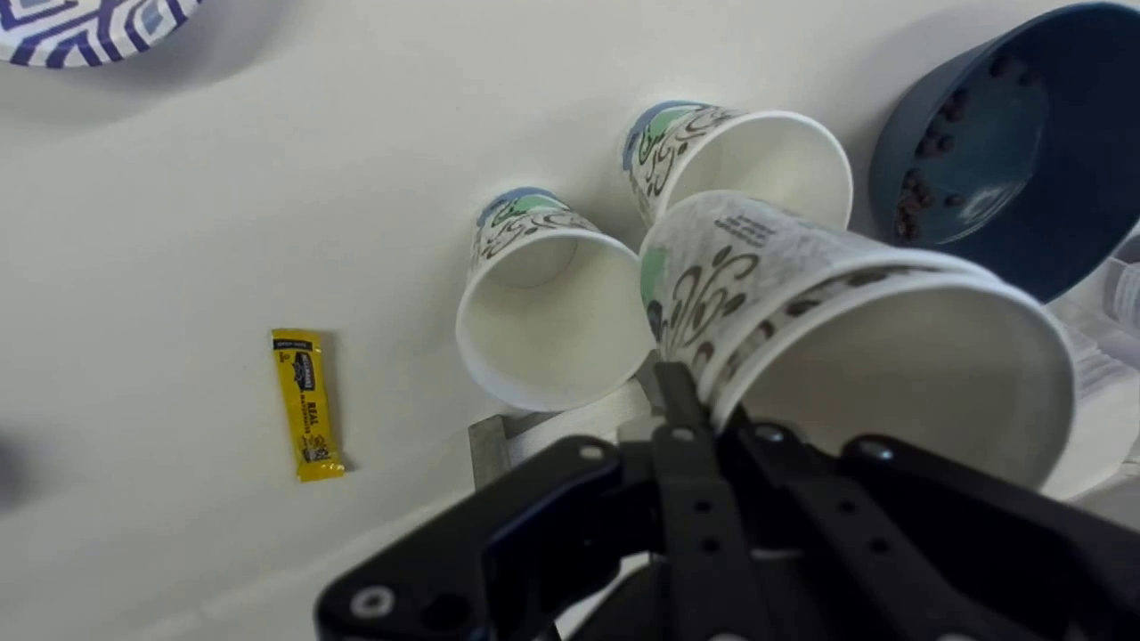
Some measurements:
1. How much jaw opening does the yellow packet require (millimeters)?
~27 millimetres.
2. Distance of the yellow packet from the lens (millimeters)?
~387 millimetres.
